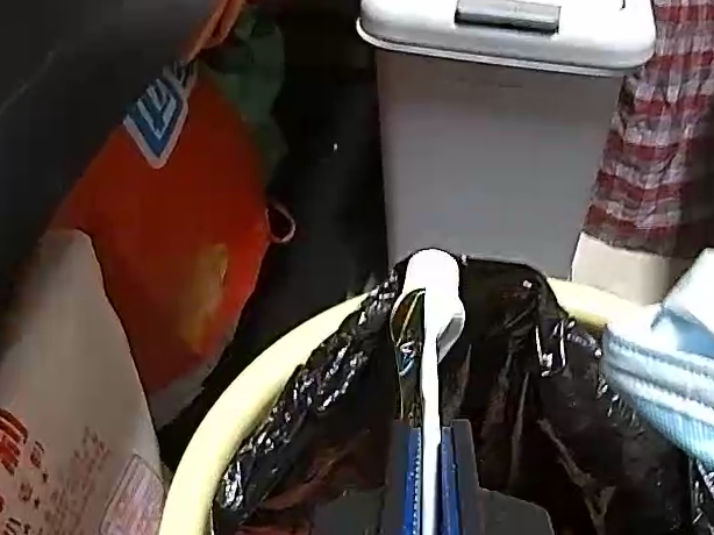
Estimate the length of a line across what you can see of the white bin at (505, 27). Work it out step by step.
Real size ~ 16.1 cm
Edges: (379, 72), (617, 98)
Apparent size = sqrt((617 - 379)**2 + (98 - 72)**2) = 239 px
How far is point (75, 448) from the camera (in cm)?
28.1
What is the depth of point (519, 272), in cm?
28.8
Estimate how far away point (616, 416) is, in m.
0.28
